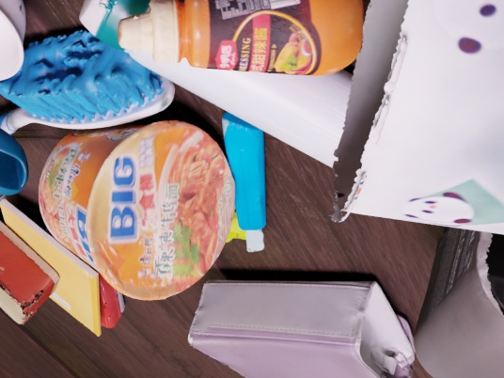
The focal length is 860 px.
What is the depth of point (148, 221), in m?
0.69
